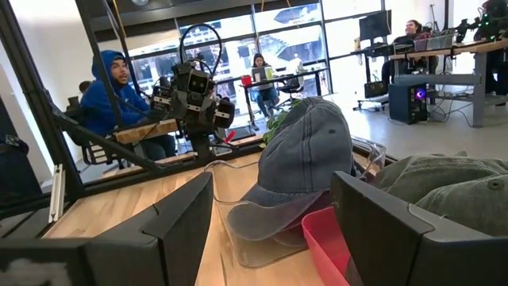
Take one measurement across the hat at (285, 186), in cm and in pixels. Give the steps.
Physical size ≈ 22.8 cm
Endpoints: (245, 238), (342, 113)
Size in the image = √((342 - 245)² + (238 - 113)²) = 158 px
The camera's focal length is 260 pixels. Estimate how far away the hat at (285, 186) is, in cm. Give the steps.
Distance from the camera = focal length · physical size / size in the image = 260 · 22.8 / 158 = 37.5 cm
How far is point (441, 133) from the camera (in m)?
2.856
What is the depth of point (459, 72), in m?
3.062
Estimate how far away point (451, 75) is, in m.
2.986
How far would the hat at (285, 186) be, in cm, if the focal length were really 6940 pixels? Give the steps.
Distance from the camera = focal length · physical size / size in the image = 6940 · 22.8 / 158 = 1001.5 cm
